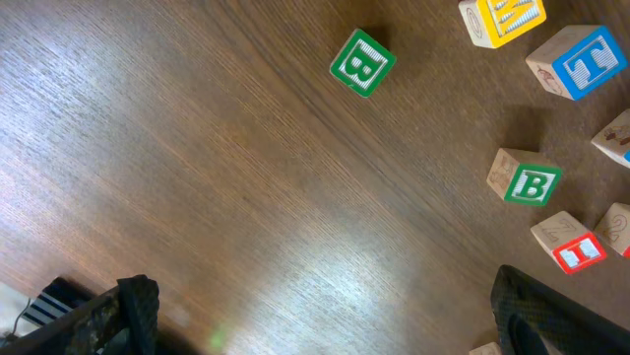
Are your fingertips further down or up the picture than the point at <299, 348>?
up
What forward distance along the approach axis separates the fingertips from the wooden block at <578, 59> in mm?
122 millimeters
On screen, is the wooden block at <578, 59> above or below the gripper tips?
above
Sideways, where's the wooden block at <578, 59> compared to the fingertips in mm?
151 millimeters right
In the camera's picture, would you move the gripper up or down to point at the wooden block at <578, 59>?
up
